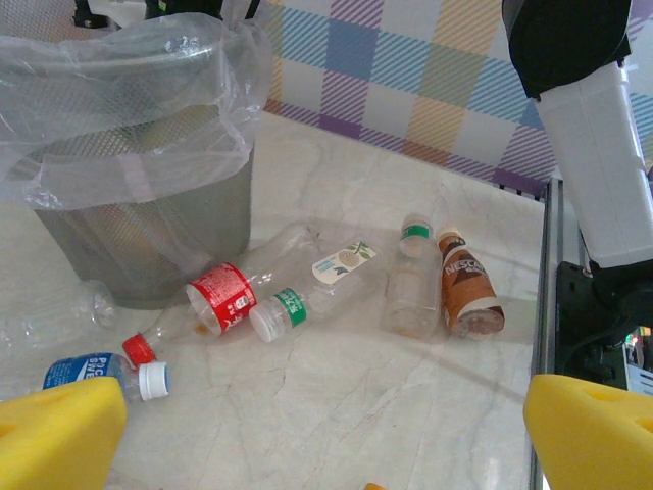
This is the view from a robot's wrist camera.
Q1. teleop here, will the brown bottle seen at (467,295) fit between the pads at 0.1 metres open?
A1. yes

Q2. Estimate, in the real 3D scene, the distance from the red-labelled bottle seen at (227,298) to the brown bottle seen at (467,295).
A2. 0.248 metres

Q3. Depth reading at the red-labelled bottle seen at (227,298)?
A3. 0.393 metres

